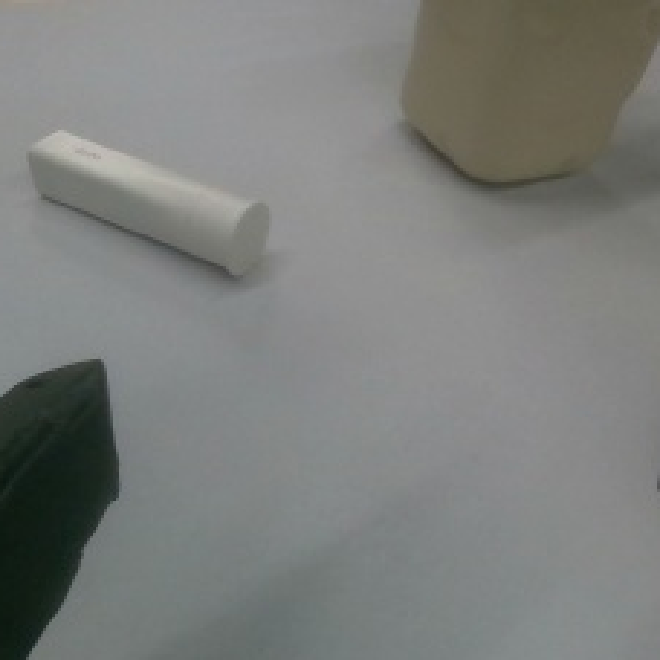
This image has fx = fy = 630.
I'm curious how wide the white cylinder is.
About 0.024 m
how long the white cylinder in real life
About 0.091 m
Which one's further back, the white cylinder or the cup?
The cup
